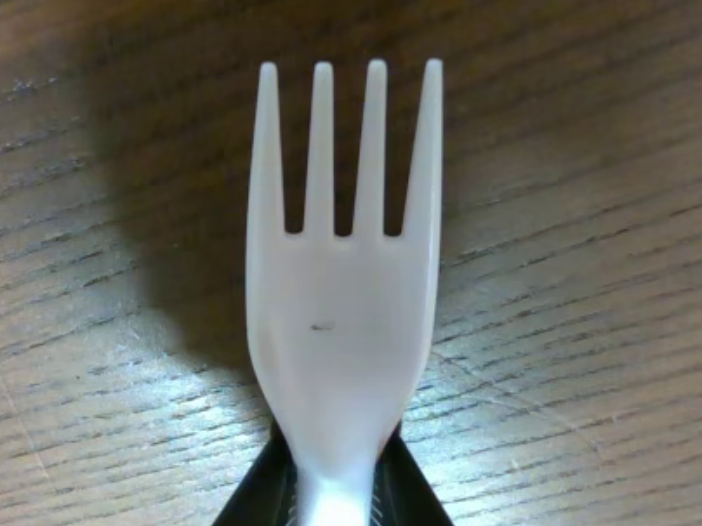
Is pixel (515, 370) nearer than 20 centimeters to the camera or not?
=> yes
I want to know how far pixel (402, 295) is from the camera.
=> 7.8 centimeters
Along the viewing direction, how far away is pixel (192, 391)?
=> 8.9 centimeters
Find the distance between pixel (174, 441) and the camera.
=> 9.4 centimeters
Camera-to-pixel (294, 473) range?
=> 9.1 centimeters
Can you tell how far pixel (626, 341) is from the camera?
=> 8.6 centimeters
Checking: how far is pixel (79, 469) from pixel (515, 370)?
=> 7.6 centimeters
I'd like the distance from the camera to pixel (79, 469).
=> 9.6 centimeters
